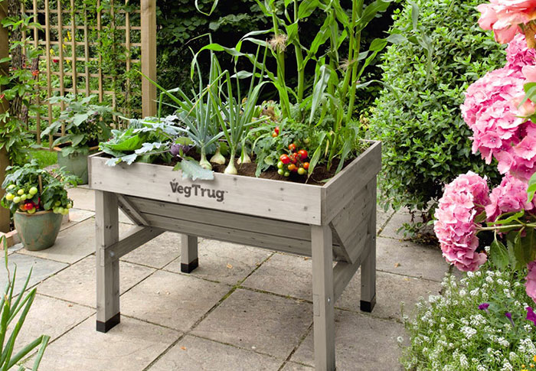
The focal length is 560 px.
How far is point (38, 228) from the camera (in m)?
3.180
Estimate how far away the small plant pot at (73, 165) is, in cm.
443.8
